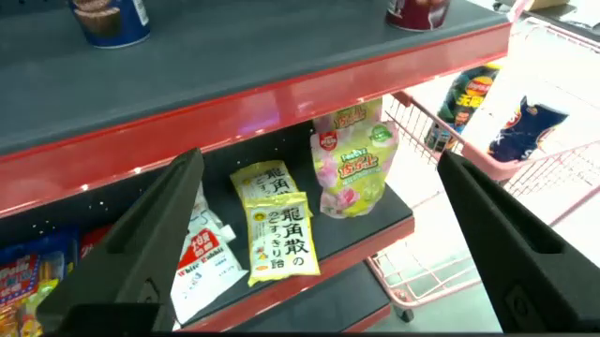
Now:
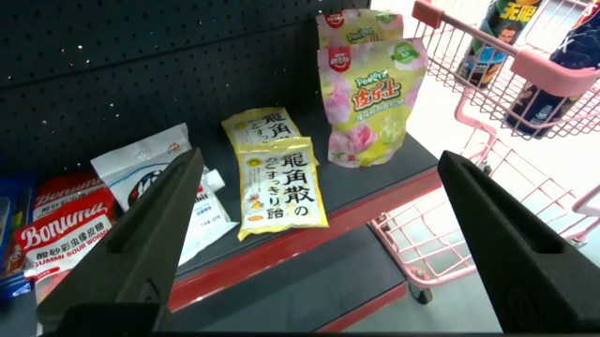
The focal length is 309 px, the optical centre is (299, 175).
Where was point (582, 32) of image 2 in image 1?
[509, 132]
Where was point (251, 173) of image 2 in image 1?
[257, 227]
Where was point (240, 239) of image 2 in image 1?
[250, 285]
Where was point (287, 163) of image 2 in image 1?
[286, 217]
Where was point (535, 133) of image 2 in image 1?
hidden
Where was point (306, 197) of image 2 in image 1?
[302, 248]
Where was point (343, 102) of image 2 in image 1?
[331, 173]
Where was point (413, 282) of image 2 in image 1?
[396, 304]
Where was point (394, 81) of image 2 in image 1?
[372, 156]
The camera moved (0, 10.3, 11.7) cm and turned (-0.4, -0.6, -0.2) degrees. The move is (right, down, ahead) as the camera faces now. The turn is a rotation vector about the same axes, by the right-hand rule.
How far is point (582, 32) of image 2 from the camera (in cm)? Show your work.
Same point in image 1: (509, 132)
Lens distortion: small
Without the rotation = (509, 132) rotated by (0.4, 0.6, 0.2) degrees = (514, 130)
Parallax in y = 130 − 32 = 98 px
Pixels from centre = 130 − 175 = -45 px
Depth = (focal length × move down − pixels from centre × move ahead) / parallax = (309 × 10.3 − (-45) × 11.7) / 98 = (3182.7 − (-526.5)) / 98 = 3709.2 / 98 = 37.8 cm
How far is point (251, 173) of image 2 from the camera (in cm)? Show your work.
Same point in image 1: (257, 227)
Lens distortion: small
Without the rotation = (257, 227) rotated by (0.4, 0.6, 0.2) degrees = (260, 225)
Parallax in y = 225 − 173 = 52 px
Pixels from centre = 225 − 175 = 50 px
Depth = (focal length × move down − pixels from centre × move ahead) / parallax = (309 × 10.3 − 50 × 11.7) / 52 = (3182.7 − 585) / 52 = 2597.7 / 52 = 50.0 cm
